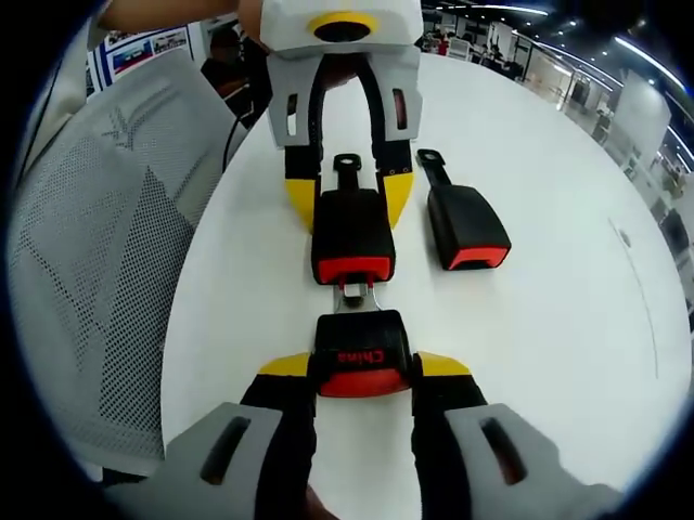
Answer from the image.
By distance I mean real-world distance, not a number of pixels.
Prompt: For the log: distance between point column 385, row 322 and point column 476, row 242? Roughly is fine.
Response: Around 8 cm.

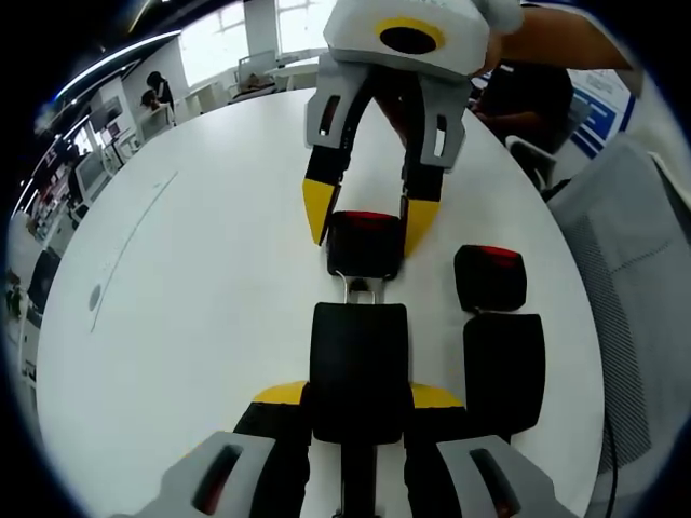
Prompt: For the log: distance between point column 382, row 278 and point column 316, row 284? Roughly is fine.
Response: Around 5 cm.

